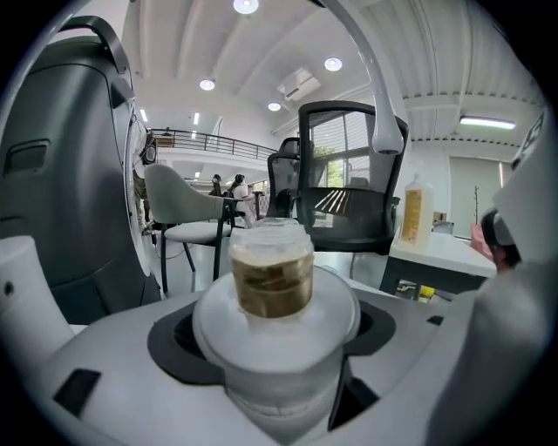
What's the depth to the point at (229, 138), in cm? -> 498.8 cm
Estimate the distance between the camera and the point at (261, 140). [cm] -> 592.5 cm
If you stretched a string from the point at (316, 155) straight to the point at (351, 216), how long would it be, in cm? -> 29.5 cm
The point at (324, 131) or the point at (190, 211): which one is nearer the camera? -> the point at (324, 131)
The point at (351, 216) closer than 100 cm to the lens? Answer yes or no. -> yes
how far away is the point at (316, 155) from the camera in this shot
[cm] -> 46.4 cm
